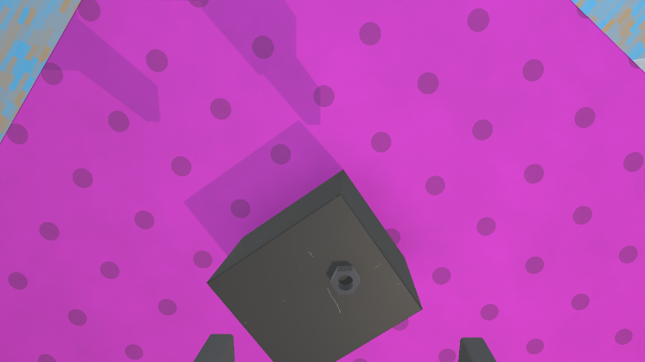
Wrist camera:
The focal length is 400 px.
Operator: how far sideways is the box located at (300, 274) from the tool tip
Report lengths in millimetres. Just the number. Use signs: + is right.
Robot: -31
Operator: What left-right shift would put the TCP in line with pixel (109, 25)? Report lengths in millimetres. Just the number. Positive means right.
Robot: -182
Operator: Give me the side offset to the nut, measured from the fingertips. Report lengths in millimetres. Just the number. Count right as positive.
Robot: -2
Operator: Sideways distance, fingertips to pixel (8, 343)? Report lengths in millimetres. Just the number. Count right as positive.
Robot: -317
Operator: Please report the up or down distance, in the wrist camera image, between the gripper's pointing line and pixel (109, 25). Report lengths in millimetres. Just the number. Count up as positive.
Robot: 154
